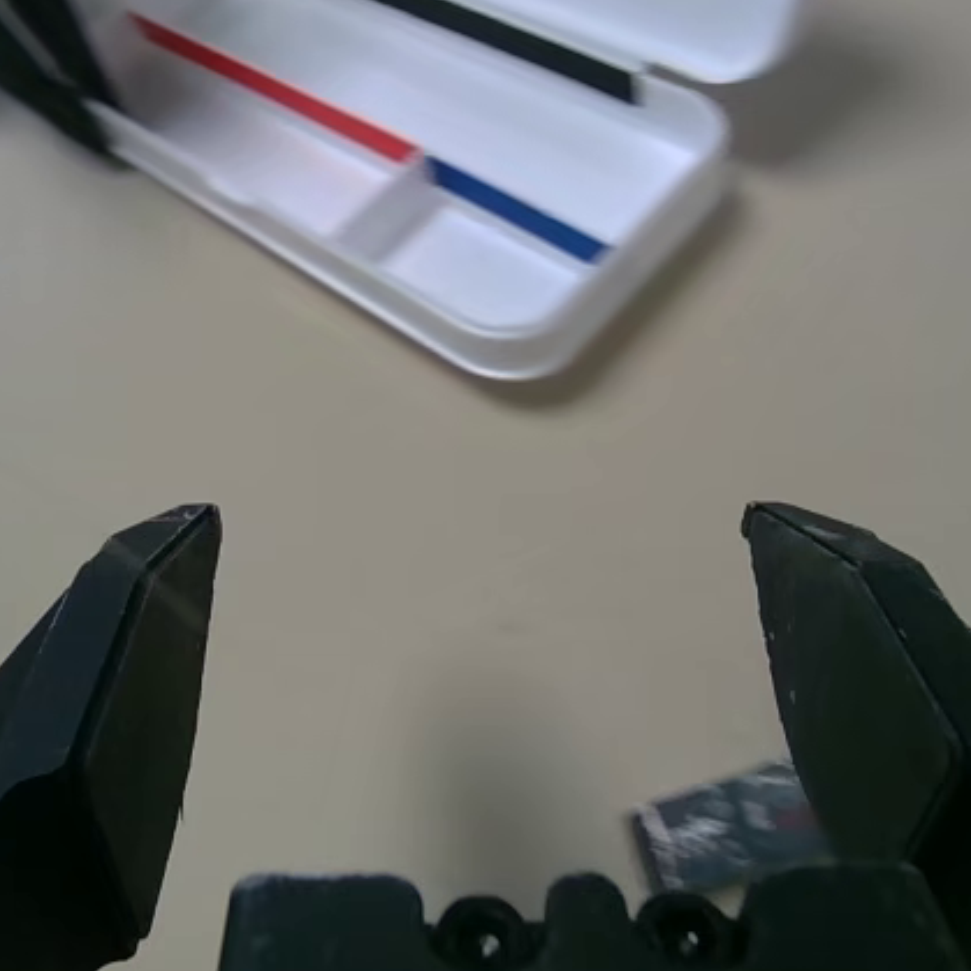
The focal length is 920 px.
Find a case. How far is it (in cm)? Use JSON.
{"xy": [436, 117], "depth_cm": 25.8}
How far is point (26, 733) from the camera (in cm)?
7.6
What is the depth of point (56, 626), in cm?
8.8
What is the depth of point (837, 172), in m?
0.23
